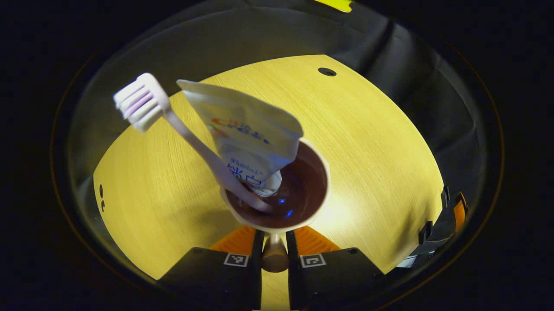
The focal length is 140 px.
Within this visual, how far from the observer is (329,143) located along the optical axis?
0.242m

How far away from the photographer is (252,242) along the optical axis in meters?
0.087

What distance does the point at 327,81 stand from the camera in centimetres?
30.8

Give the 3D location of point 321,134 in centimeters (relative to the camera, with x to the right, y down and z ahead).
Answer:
(8.4, -5.3, 24.8)

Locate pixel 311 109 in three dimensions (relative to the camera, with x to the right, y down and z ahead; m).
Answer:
(0.072, -0.119, 0.268)

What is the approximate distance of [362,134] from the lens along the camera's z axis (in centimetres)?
25.5

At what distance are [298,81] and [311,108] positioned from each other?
107mm

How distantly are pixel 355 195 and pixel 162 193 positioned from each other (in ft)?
1.167

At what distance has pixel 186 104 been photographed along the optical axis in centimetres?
25.8

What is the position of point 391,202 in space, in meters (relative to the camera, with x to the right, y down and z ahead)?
(0.246, 0.107, 0.207)

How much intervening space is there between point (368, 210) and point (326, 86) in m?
0.343

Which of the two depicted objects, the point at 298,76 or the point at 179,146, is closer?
the point at 179,146

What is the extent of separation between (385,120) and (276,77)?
319 mm

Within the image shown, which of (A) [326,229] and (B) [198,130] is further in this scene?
(B) [198,130]

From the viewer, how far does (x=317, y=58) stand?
355 millimetres

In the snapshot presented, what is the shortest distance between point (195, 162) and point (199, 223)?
0.122 m

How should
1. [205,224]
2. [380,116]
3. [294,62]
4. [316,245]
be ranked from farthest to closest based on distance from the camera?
1. [294,62]
2. [380,116]
3. [205,224]
4. [316,245]

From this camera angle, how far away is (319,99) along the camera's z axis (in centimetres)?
28.0

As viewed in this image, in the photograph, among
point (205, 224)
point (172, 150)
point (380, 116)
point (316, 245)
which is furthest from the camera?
point (380, 116)

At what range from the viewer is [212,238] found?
0.175 metres

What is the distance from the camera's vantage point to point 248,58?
0.280 m

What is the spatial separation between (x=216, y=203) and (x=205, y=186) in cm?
3.7

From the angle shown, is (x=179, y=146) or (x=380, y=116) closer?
(x=179, y=146)
